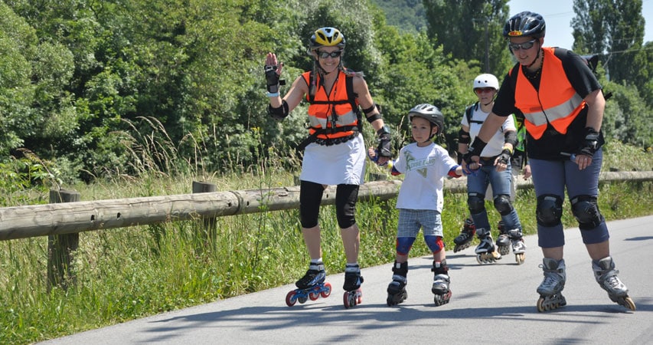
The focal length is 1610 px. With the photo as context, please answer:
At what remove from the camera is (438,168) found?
12062mm

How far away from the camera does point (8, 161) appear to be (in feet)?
149

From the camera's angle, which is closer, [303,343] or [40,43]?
[303,343]

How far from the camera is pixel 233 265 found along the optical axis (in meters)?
13.1

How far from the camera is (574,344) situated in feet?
28.6

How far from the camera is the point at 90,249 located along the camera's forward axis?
1268 cm

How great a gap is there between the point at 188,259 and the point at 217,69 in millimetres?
52987

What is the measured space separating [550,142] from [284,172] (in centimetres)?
875

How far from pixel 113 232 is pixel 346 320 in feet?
10.9

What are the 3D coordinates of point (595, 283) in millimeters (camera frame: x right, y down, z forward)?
(2158, 889, 12914)

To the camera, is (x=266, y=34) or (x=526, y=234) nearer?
(x=526, y=234)

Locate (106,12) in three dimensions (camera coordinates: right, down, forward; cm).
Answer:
(-959, -694, 6994)

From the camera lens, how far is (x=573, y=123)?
1062cm

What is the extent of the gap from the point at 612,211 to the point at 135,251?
58.8 ft

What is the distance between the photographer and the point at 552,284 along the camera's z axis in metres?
10.6

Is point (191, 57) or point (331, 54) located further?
point (191, 57)

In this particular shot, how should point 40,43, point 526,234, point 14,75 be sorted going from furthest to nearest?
point 40,43 → point 14,75 → point 526,234

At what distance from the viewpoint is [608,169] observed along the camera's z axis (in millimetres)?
39187

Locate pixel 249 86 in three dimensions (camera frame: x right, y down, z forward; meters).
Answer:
(-3.23, -3.59, 67.06)

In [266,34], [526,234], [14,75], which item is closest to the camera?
[526,234]

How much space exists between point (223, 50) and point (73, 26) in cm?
616

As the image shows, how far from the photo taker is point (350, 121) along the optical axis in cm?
1190

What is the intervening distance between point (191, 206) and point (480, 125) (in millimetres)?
4431
